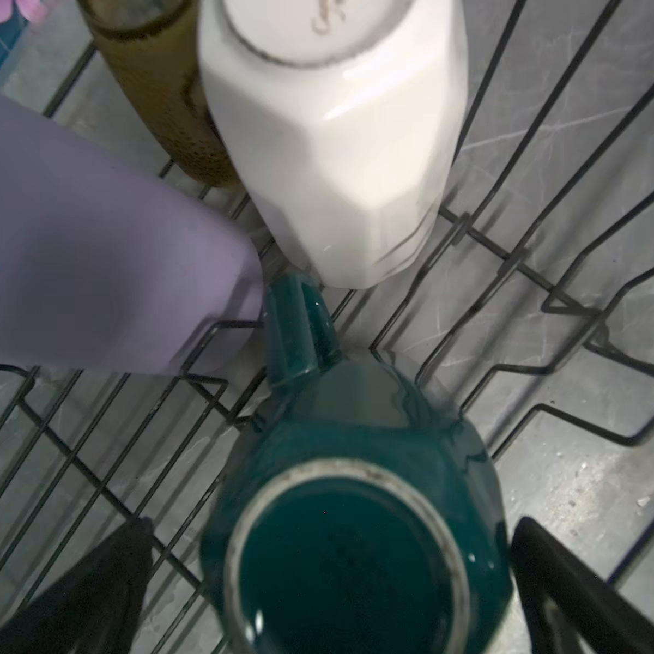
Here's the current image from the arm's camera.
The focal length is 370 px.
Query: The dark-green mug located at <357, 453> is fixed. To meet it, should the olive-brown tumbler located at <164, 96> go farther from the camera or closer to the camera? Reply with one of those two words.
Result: closer
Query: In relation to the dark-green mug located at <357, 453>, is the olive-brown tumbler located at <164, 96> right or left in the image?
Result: left
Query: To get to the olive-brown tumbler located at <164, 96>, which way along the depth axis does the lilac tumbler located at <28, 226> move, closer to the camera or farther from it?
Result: farther
